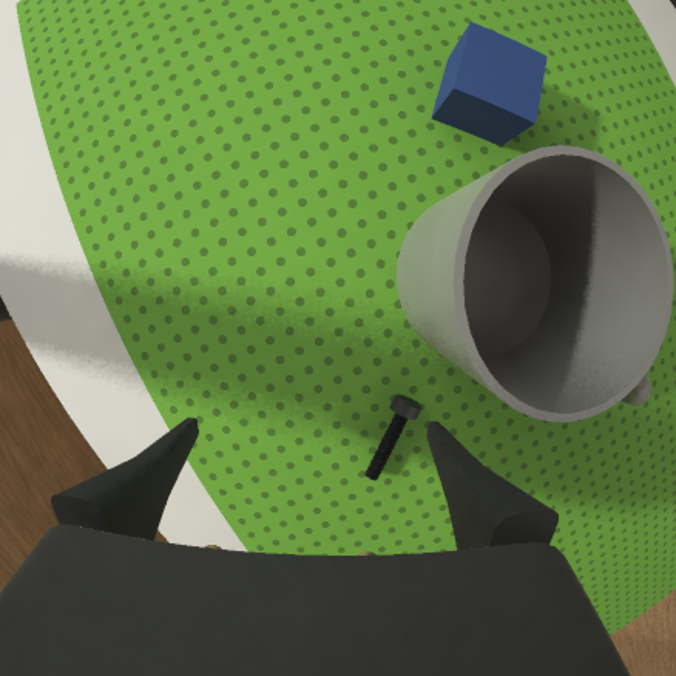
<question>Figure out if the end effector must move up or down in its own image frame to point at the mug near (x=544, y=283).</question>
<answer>Up.</answer>
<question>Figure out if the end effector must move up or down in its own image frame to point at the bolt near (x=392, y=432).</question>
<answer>Down.</answer>
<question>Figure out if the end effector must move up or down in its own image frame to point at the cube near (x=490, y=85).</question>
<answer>Up.</answer>
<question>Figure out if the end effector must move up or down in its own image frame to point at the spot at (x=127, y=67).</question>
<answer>Up.</answer>
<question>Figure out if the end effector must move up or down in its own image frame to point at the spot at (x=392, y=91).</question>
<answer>Up.</answer>
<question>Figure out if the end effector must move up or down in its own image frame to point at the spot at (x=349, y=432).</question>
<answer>Down.</answer>
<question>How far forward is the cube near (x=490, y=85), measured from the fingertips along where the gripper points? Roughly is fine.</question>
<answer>28 mm.</answer>
